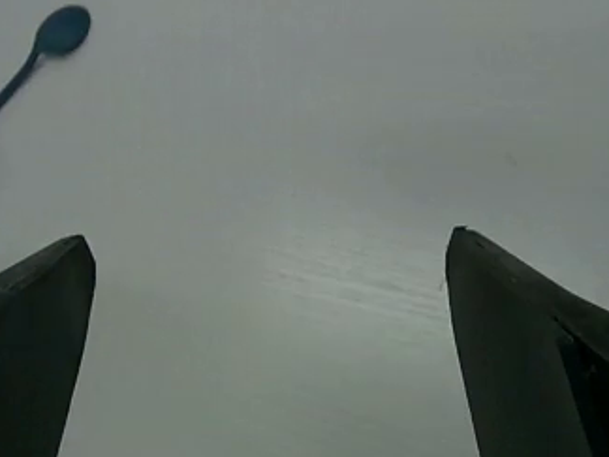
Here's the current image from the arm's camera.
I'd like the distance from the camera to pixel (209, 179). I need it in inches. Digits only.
16.9
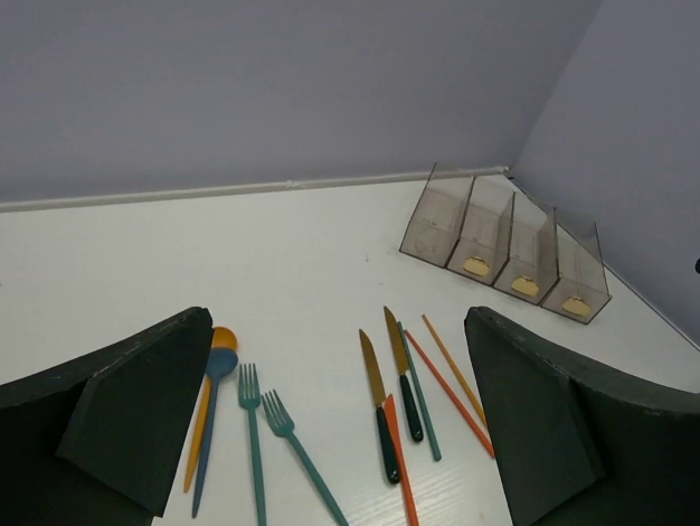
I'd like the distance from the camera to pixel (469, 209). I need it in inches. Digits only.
33.4
